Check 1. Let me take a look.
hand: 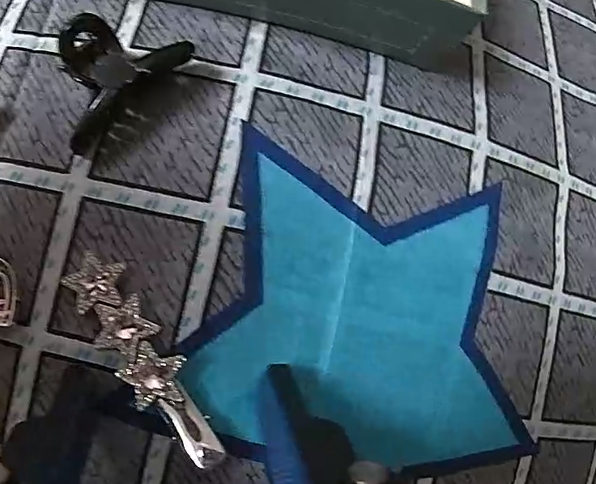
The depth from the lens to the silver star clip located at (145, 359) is 107 millimetres.
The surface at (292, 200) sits 122 millimetres from the camera.
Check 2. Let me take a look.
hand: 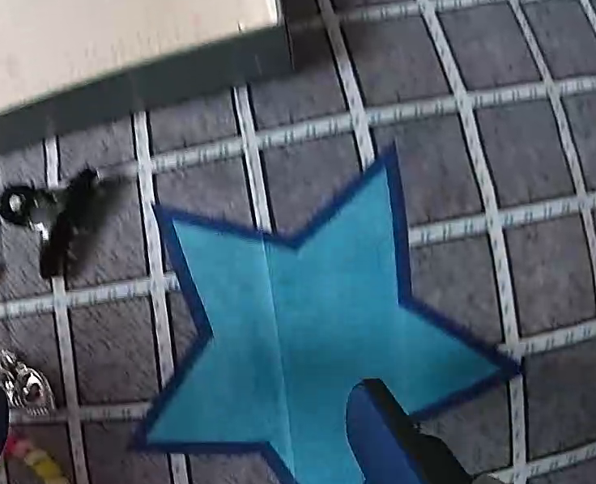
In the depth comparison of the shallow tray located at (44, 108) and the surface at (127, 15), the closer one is the shallow tray located at (44, 108).
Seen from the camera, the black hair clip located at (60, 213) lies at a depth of 163 millimetres.
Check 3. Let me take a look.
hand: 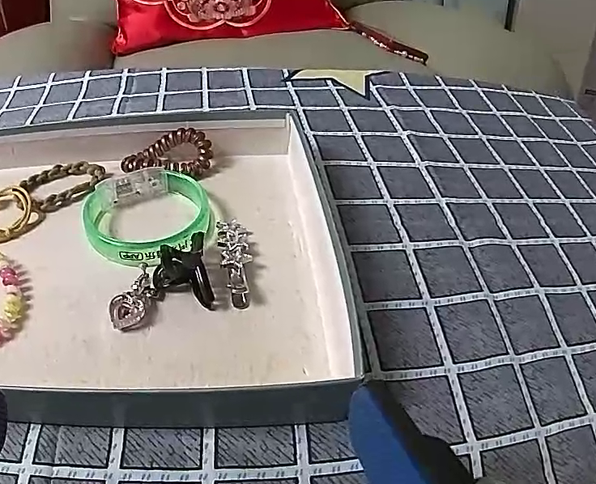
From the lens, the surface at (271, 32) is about 817 millimetres away.
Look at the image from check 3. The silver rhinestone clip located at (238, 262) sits 262 millimetres from the camera.
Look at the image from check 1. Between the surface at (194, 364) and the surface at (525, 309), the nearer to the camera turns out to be the surface at (194, 364).
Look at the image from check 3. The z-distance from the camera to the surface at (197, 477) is 186 millimetres.
